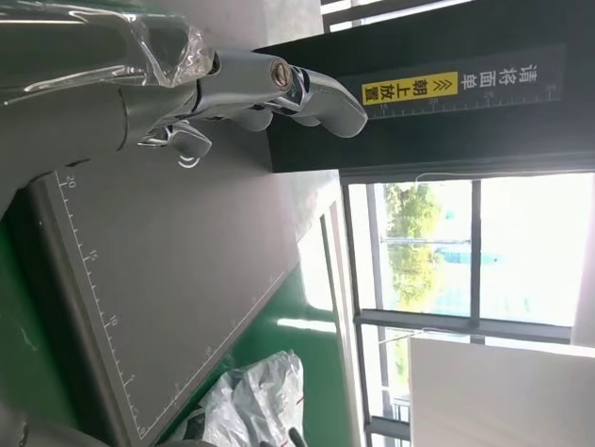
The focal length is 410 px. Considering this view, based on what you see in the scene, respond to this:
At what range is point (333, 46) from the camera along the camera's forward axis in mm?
421

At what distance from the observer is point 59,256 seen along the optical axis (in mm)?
206

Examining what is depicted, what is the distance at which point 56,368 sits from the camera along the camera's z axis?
0.755ft

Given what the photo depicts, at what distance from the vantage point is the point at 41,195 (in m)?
0.196

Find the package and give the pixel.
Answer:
(254,406)

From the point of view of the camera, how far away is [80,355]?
0.734ft

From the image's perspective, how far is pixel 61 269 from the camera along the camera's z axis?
20.8 cm

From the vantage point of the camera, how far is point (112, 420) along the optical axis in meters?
0.238

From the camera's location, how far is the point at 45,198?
7.77 inches

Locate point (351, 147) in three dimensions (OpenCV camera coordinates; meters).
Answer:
(0.056, -0.081, 0.439)
